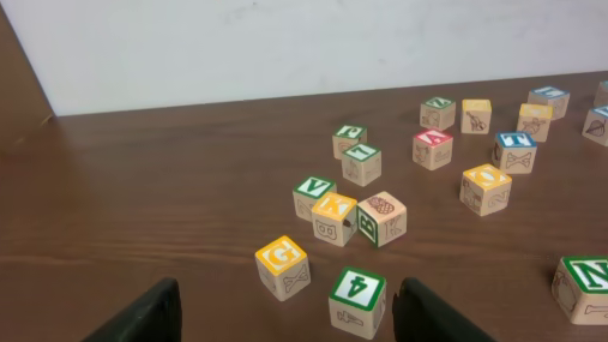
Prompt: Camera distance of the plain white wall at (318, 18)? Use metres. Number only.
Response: 0.555

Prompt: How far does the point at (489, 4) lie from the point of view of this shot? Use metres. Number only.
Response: 0.529

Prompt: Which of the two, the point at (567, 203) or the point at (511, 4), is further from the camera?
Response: point at (511, 4)

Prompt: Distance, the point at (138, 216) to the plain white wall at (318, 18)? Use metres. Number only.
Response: 0.363

